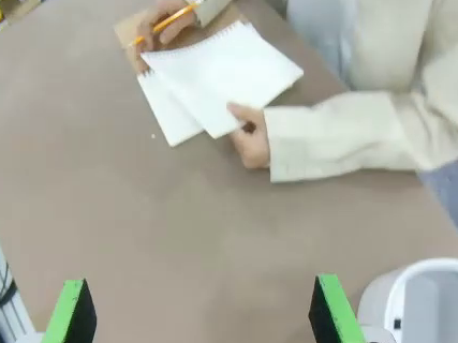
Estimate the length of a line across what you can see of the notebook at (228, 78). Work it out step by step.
True span ≈ 22.7 cm
Edges: (151, 106), (287, 58)
Span in the image = √((287 - 151)² + (106 - 58)²) = 144 px
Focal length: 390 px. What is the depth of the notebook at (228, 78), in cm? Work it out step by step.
Depth = focal length × true span / span in the image = 390 × 22.7 / 144 = 61.5 cm
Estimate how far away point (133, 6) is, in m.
0.65
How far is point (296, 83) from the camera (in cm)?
57.5
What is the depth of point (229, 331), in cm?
48.9
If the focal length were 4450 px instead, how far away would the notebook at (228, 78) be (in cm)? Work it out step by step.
Depth = focal length × true span / span in the image = 4450 × 22.7 / 144 = 701.5 cm
